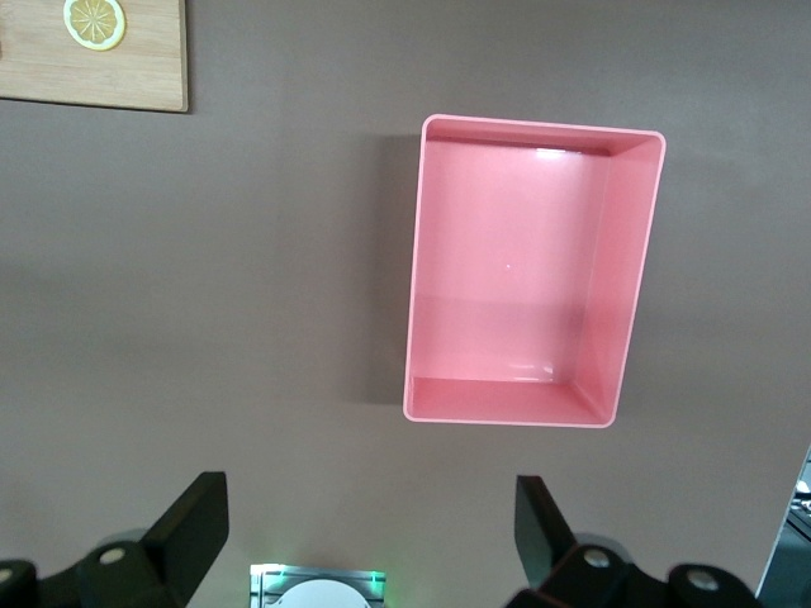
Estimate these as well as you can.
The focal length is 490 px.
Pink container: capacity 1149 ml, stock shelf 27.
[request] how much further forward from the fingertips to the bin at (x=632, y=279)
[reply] 36.3 cm.
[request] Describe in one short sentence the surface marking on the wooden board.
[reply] The board has a light, fine wood grain.
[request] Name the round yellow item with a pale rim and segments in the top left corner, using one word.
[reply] Lemon
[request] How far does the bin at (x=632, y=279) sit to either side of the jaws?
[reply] Right: 25.4 cm.
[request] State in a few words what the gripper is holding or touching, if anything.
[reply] Nothing, it is empty.
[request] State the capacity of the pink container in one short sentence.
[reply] The pink container has a capacity of 1149 ml.
